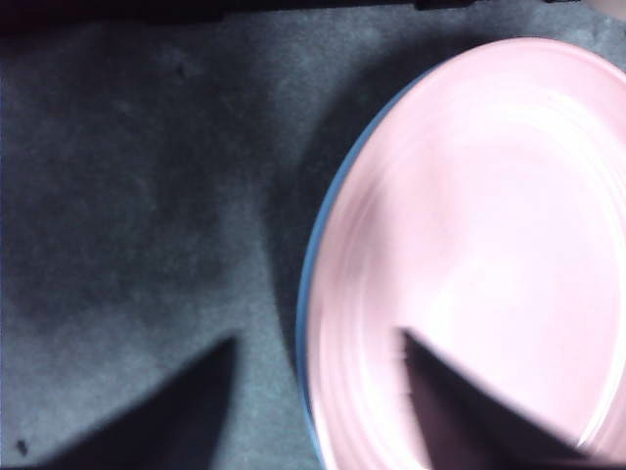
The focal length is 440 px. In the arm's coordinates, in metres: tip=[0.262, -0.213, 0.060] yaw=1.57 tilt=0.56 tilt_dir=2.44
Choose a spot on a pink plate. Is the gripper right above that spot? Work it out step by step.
Pink plate: pixel (489, 246)
Going straight down, the gripper lands at: (302, 333)
Error right in the picture ~ 0.087 m
Error up in the picture ~ 0.028 m
Picture right, in the arm's axes = (cos(yaw), sin(yaw)) = (cos(1.57), sin(1.57)) = (0.001, 1.000)
Picture up, in the arm's axes = (-sin(yaw), cos(yaw)) = (-1.000, 0.001)
Move = error right * picture right + error up * picture up = 0.087 * (0.001, 1.000) + 0.028 * (-1.000, 0.001) = (-0.028, 0.087) m
Goal = tip + move = (0.262, -0.213) + (-0.028, 0.087) = (0.234, -0.126) m
Distance to move = sqrt((-0.028)**2 + 0.087**2) = 0.091 m
Lined up (within 0.02 m)? 0.091 >= 0.02, so no
